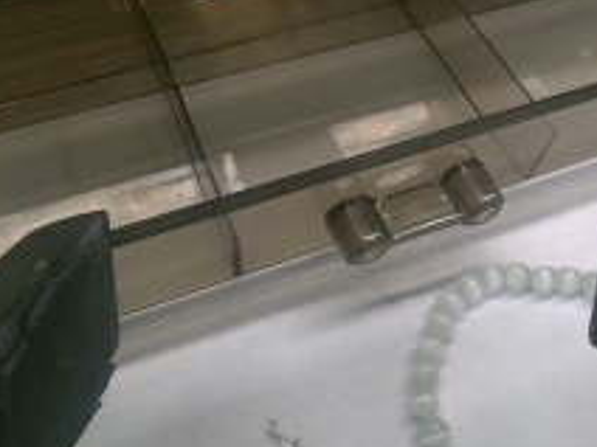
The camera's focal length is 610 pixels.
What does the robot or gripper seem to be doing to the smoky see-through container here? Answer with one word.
Opening
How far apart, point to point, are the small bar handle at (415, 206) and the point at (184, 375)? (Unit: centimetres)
I'd say 5.6 centimeters.
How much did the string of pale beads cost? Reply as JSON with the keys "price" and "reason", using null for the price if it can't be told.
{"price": null, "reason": "The photo doesn't show what the beads cost, so I can't tell."}
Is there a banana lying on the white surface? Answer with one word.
No
